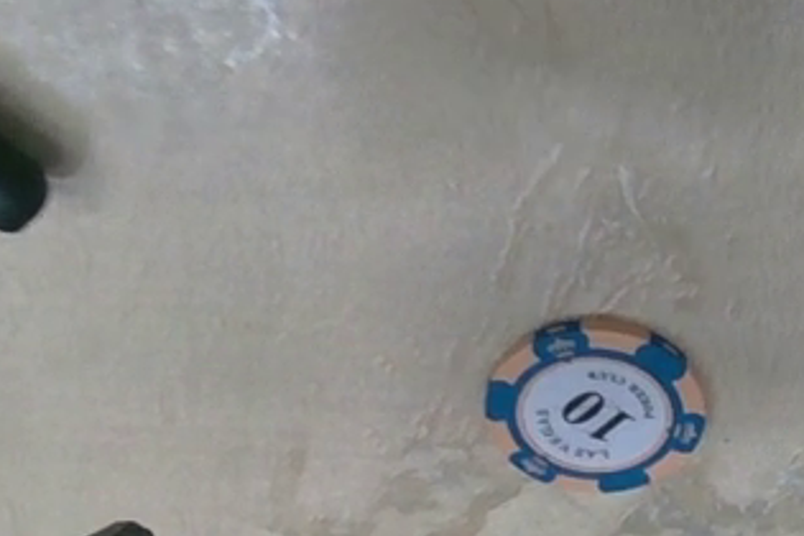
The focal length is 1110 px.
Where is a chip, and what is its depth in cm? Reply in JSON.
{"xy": [598, 404], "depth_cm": 20.0}
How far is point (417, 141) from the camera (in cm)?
17.2
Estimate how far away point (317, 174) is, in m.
0.177
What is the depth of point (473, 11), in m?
0.158
